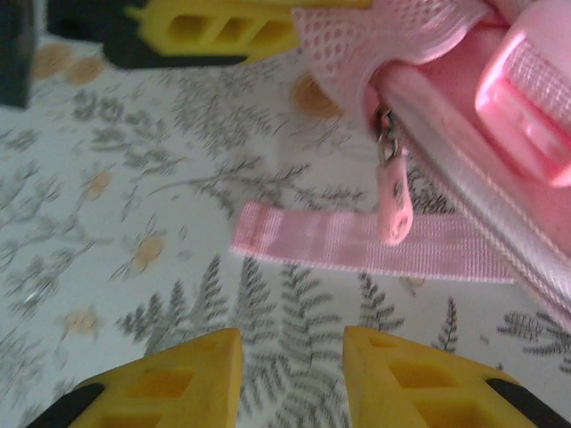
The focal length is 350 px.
Query: Please give distance of the spot at pixel <525, 145> from the loose pink strap at <358, 242>. In cm, please. Reply in plain English.
Result: That's roughly 8.8 cm.
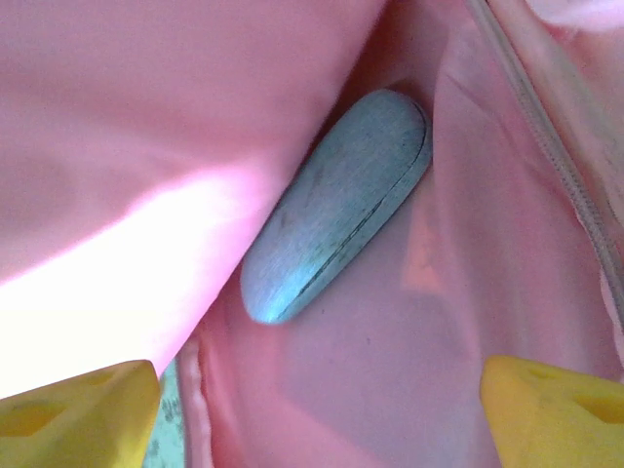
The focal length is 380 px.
Query: Please give distance of the spot at pixel <137, 425> from the spot at pixel <106, 192>. In cm, please. Reply in plain English.
Result: That's roughly 8.3 cm.
